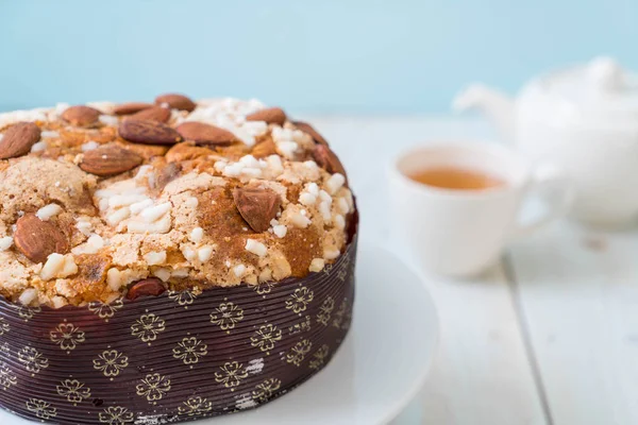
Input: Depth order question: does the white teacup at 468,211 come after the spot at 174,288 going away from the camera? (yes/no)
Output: Yes.
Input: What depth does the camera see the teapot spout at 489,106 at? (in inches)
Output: Roughly 30 in.
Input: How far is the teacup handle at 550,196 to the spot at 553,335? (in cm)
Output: Roughly 9 cm.
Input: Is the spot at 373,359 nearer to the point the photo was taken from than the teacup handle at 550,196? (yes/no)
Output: Yes.
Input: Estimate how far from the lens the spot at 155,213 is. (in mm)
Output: Roughly 512 mm.
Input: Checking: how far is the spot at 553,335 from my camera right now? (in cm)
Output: Roughly 65 cm.
